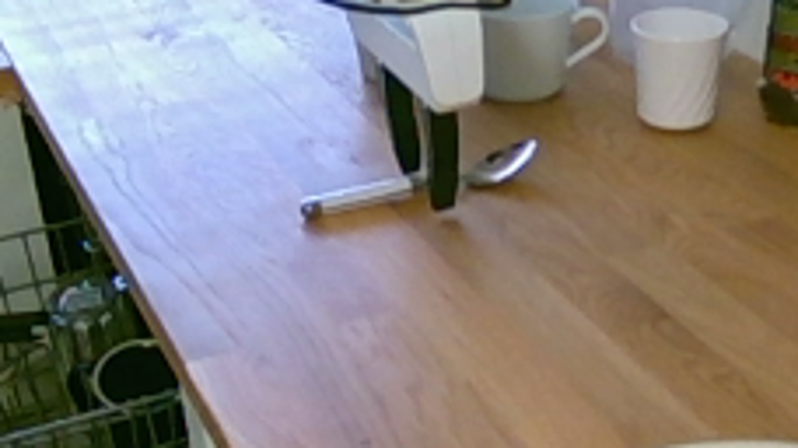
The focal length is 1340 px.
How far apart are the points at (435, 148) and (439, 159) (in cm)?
1.0
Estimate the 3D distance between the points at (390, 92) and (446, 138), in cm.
9.9
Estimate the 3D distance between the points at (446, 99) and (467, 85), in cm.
1.7
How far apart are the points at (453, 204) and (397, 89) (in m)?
0.108
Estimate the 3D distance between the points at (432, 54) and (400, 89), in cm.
15.6
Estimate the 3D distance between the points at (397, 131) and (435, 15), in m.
0.183
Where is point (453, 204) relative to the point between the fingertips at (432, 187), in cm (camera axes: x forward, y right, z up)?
-3.9, 1.9, -1.9
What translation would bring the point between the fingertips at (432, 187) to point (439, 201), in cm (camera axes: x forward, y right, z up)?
-4.6, 0.9, -1.7
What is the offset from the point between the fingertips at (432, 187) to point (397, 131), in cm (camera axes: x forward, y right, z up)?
1.0, -2.8, 4.5
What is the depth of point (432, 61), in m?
0.882
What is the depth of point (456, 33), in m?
0.881
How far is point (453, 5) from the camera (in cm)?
87.9
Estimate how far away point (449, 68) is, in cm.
88.8
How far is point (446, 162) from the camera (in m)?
0.971
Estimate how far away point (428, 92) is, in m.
0.893
